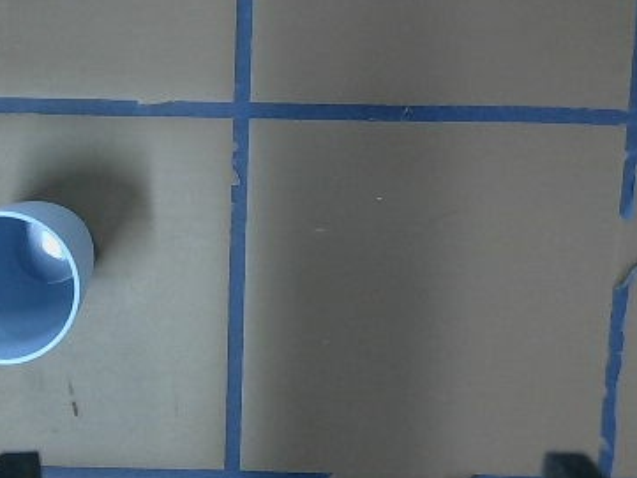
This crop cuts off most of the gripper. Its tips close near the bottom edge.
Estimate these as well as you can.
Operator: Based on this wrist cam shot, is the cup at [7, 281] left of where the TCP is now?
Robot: yes
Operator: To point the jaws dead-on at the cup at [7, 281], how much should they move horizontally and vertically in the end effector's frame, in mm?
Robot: left by 146 millimetres, down by 43 millimetres
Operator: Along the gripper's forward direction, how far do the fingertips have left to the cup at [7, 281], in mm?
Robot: 336 millimetres
